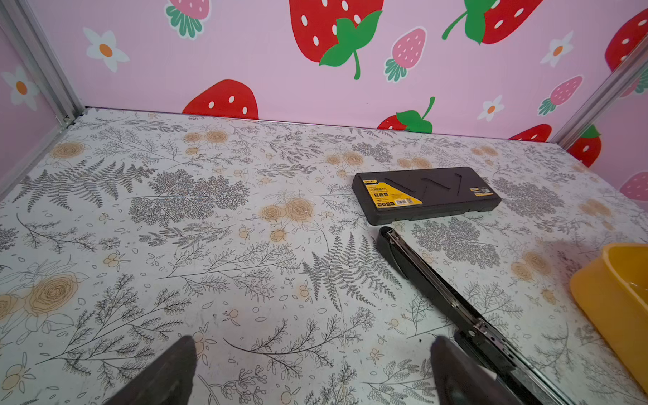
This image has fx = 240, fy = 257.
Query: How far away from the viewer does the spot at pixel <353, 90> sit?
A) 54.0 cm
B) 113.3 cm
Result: A)
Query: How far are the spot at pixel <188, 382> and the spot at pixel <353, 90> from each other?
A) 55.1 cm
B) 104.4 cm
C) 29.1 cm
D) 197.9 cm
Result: A)
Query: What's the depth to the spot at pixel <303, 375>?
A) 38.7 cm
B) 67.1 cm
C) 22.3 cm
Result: C)
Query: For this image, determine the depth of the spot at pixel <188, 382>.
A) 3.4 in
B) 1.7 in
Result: A)
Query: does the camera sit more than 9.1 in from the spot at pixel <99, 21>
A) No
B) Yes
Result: B)
